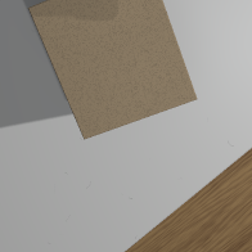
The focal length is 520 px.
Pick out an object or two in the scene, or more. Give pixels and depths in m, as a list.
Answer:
- box (115,50): 0.411 m

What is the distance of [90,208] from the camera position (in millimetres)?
562

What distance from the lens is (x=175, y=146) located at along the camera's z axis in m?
0.537

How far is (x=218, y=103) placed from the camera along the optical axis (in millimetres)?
522

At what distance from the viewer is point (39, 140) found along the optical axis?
0.542 metres

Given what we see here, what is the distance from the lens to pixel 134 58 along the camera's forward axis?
41.3 centimetres
